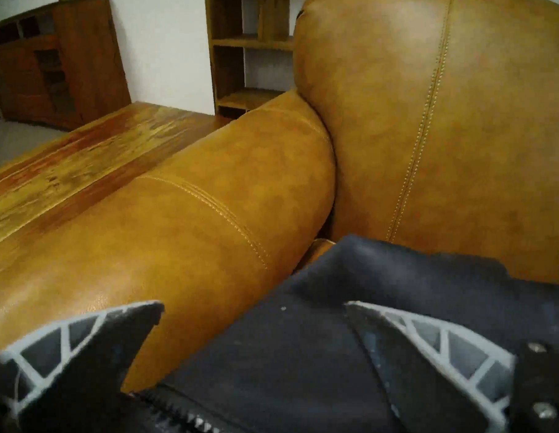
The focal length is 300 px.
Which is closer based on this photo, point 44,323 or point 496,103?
point 44,323

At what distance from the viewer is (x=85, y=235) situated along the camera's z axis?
0.28m

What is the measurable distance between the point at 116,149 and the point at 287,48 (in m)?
0.87

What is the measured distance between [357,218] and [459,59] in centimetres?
28.9

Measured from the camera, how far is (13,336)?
0.19 m

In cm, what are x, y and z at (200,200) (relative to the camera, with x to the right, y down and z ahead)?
(-9.1, -2.0, 34.5)

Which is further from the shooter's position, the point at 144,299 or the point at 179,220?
the point at 179,220

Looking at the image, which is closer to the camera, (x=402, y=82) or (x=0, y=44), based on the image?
(x=402, y=82)

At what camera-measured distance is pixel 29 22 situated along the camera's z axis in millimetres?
2040

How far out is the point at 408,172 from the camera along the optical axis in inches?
18.27

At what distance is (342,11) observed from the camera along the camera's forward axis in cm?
49.0

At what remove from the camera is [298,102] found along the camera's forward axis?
0.61m

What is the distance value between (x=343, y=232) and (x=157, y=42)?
198.4 centimetres

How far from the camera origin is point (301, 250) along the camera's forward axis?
0.44 meters

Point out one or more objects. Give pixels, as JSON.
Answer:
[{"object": "parted metal teeth", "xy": [201, 422]}]

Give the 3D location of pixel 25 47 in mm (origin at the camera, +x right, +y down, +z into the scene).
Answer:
(-1819, -1248, 1742)

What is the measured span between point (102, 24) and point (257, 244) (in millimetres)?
2284

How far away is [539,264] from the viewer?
41.3 cm
